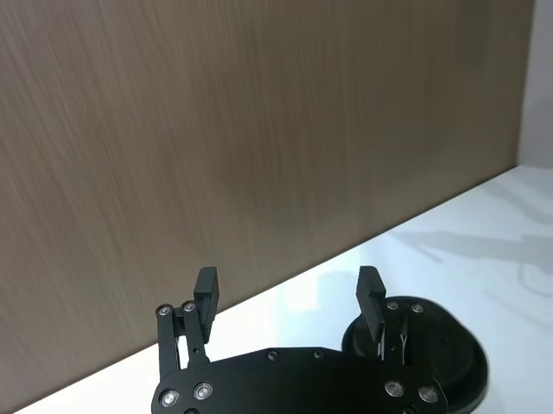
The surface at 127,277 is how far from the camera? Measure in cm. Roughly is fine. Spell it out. thirty-seven centimetres
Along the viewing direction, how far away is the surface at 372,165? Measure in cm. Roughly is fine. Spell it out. fifty-one centimetres
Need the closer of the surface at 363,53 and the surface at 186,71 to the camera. the surface at 186,71
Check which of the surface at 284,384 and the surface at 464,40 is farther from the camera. the surface at 464,40
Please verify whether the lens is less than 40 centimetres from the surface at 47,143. yes
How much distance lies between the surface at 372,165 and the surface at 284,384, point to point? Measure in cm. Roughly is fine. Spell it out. forty-three centimetres
